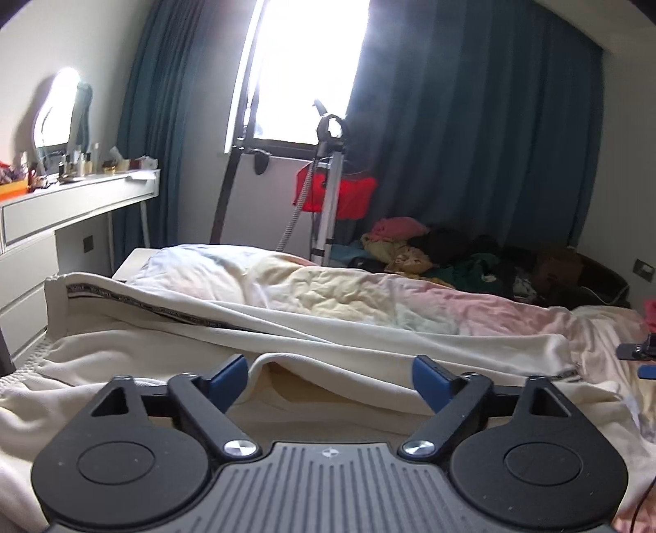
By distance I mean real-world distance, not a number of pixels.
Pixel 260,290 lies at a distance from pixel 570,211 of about 2.22m.
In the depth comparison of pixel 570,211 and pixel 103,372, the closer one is pixel 103,372.
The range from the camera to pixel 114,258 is 1.72m.
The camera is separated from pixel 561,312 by 0.67m.
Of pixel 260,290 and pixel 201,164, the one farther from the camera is pixel 201,164.
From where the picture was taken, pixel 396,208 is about 1.72m away.
